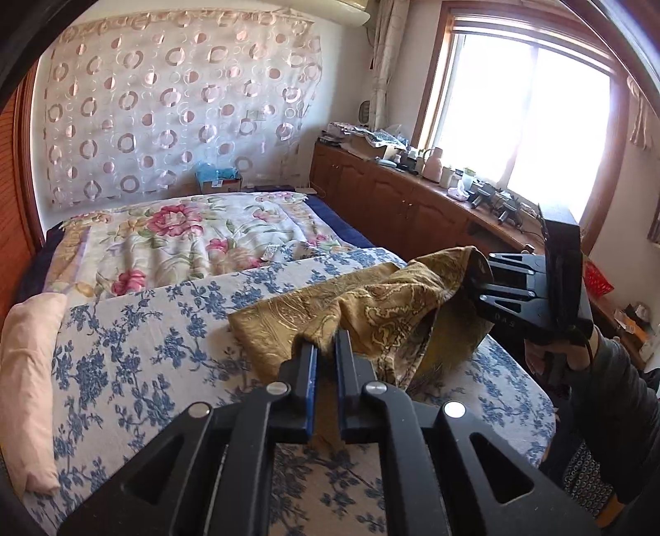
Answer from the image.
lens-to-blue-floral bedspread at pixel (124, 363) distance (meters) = 0.193
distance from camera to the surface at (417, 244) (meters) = 1.453
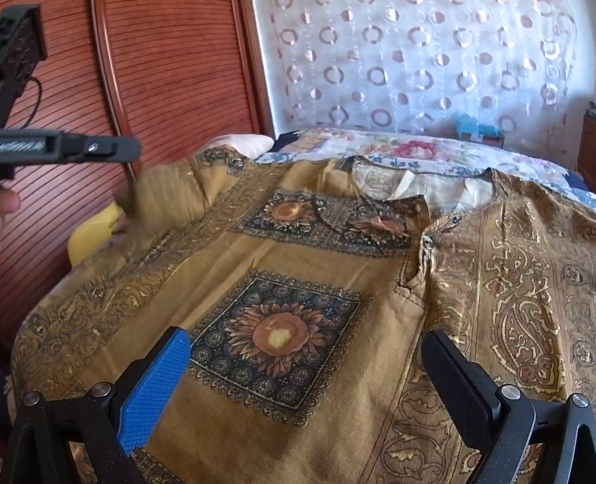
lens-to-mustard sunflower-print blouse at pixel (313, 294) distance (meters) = 0.193
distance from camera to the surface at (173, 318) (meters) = 0.191
